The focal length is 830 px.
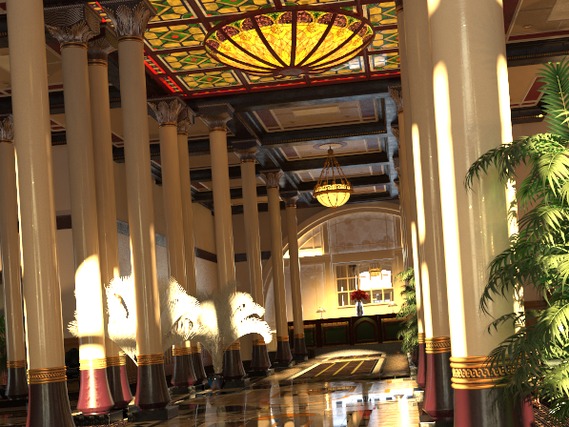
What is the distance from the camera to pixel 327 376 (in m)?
18.1

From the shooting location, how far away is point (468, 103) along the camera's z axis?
12.5ft

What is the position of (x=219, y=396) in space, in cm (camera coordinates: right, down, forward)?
(-113, 331, 1487)

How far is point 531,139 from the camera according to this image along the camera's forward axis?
11.2ft

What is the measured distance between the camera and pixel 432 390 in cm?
762

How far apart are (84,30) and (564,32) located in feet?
28.7

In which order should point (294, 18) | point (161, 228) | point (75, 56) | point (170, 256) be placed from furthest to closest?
point (161, 228), point (170, 256), point (294, 18), point (75, 56)

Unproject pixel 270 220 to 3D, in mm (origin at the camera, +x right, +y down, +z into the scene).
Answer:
(-398, 240, 24934)

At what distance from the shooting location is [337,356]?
28.6 metres

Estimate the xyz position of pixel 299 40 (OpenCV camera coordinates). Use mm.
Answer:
(232, -2781, 13918)

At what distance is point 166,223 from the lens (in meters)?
16.7

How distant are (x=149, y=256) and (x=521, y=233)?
28.2ft

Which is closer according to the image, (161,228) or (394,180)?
(161,228)

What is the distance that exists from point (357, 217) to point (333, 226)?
1.05 m

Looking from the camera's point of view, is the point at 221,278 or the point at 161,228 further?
the point at 161,228

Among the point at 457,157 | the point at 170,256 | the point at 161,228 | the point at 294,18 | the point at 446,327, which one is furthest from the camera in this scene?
the point at 161,228

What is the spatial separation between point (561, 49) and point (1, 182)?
11.3 meters

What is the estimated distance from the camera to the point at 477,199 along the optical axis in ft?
12.3

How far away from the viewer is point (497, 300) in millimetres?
3667

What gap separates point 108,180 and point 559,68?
1020cm

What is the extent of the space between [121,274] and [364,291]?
36.2 feet

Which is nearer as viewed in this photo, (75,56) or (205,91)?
(75,56)

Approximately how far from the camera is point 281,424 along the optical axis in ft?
31.3
